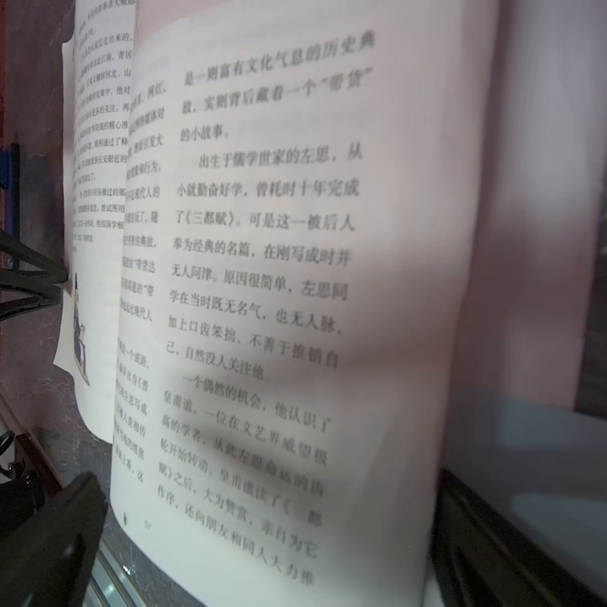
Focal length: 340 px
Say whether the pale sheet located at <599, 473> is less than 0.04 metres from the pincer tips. no
